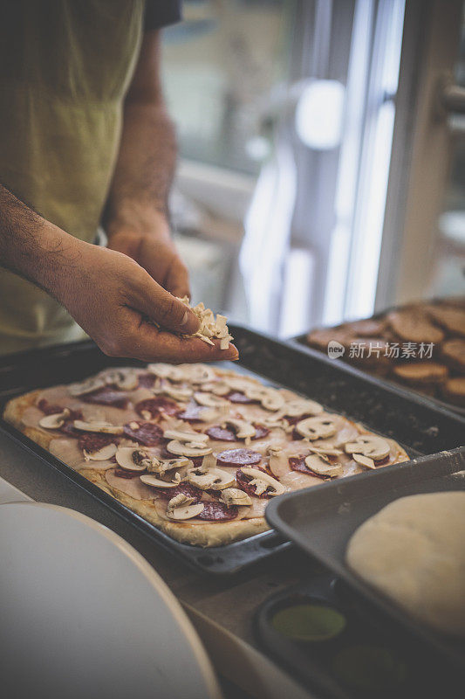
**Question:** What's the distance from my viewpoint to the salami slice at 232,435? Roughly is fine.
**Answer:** 91cm.

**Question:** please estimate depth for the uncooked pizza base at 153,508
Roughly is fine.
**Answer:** 79cm.

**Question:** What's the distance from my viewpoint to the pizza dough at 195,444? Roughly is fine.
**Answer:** 87cm.

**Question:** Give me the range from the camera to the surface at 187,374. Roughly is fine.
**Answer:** 103cm.

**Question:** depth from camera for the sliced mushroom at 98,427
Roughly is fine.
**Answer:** 89cm.

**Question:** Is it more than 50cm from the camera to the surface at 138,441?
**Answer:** Yep.

